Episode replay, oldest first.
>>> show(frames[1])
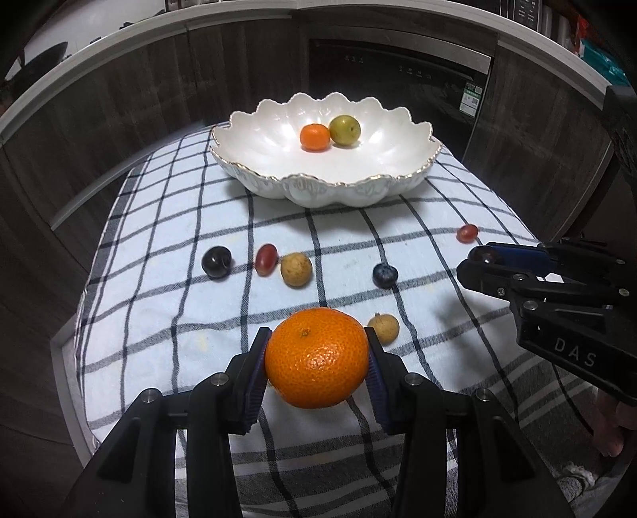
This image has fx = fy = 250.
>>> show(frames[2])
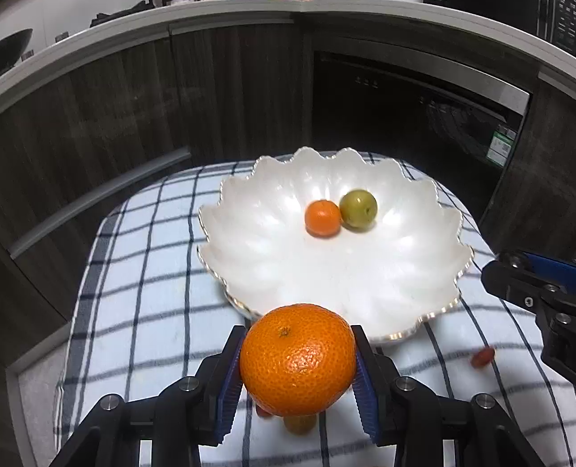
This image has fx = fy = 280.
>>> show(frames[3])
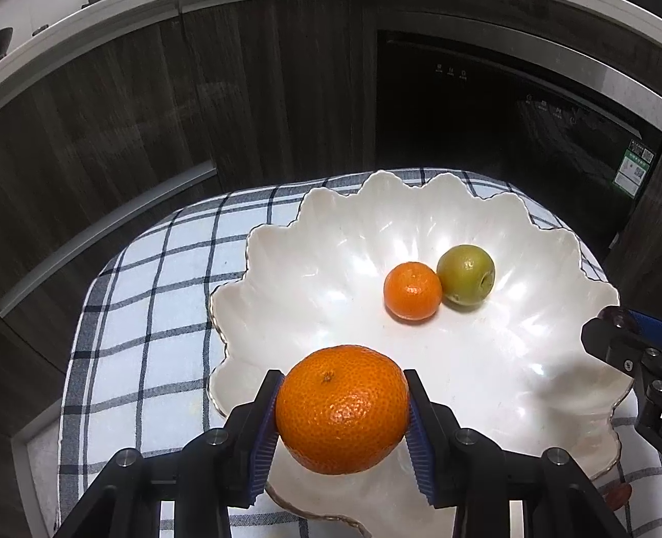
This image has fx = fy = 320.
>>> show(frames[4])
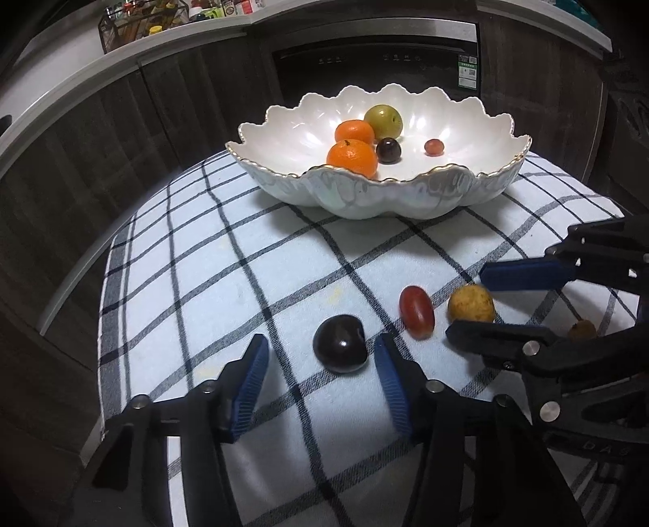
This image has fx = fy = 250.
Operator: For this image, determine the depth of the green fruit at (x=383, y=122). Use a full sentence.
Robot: Seen from the camera, the green fruit at (x=383, y=122) lies at a depth of 0.239 m.
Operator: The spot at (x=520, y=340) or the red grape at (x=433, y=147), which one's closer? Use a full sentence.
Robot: Between the red grape at (x=433, y=147) and the spot at (x=520, y=340), the lens is nearest to the spot at (x=520, y=340).
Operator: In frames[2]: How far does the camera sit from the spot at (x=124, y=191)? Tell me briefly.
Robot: The spot at (x=124, y=191) is at a depth of 0.613 m.
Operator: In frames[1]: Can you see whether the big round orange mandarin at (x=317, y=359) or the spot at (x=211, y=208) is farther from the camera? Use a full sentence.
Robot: Between the big round orange mandarin at (x=317, y=359) and the spot at (x=211, y=208), the greater distance from the camera belongs to the spot at (x=211, y=208).
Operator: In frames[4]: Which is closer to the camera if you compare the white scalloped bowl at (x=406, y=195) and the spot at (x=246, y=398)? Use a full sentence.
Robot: Comparing the white scalloped bowl at (x=406, y=195) and the spot at (x=246, y=398), the smaller distance from the camera belongs to the spot at (x=246, y=398).
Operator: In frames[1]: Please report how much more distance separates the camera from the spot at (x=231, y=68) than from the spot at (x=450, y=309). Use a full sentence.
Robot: The distance from the camera to the spot at (x=231, y=68) exceeds that to the spot at (x=450, y=309) by 0.331 m.
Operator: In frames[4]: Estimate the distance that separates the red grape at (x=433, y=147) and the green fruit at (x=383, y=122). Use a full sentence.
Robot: The distance separating the red grape at (x=433, y=147) and the green fruit at (x=383, y=122) is roughly 0.064 m.
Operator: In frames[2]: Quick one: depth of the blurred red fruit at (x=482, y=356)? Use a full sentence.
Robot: In camera coordinates, the blurred red fruit at (x=482, y=356) has a depth of 0.196 m.
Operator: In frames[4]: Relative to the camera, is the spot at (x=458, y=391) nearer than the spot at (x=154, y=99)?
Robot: yes
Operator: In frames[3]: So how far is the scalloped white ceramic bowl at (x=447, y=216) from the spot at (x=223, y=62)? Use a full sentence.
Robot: The direct distance between the scalloped white ceramic bowl at (x=447, y=216) and the spot at (x=223, y=62) works out to 0.487 m.
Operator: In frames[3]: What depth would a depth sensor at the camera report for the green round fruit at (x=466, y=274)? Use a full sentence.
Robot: The green round fruit at (x=466, y=274) has a depth from the camera of 0.217 m.
